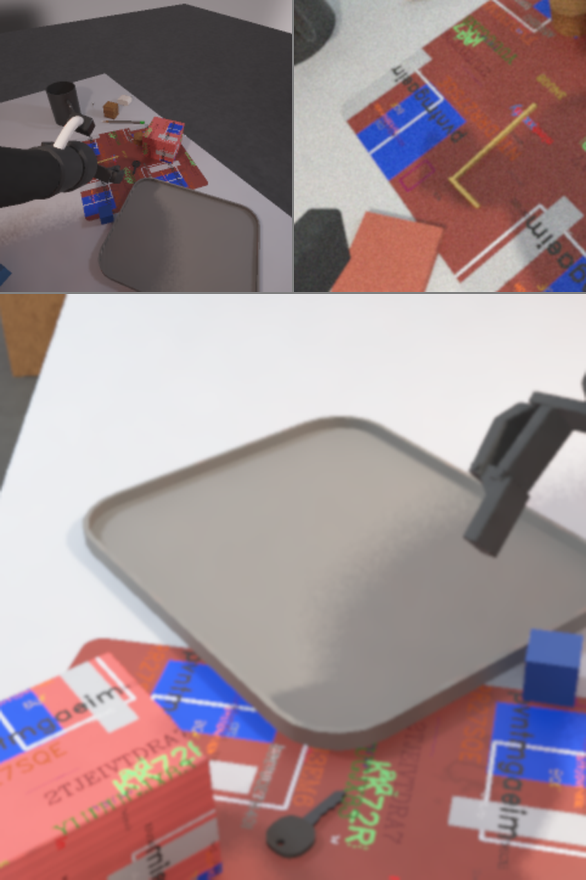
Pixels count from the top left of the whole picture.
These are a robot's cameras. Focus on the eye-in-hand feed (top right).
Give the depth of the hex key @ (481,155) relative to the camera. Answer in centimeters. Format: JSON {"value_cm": 25.0}
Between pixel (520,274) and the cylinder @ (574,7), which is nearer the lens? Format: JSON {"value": "pixel (520,274)"}
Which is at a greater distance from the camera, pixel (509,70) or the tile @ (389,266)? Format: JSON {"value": "pixel (509,70)"}
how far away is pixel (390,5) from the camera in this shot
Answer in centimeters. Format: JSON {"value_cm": 36.1}
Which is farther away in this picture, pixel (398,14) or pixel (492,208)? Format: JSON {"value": "pixel (398,14)"}
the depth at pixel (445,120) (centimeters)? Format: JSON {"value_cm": 27.9}
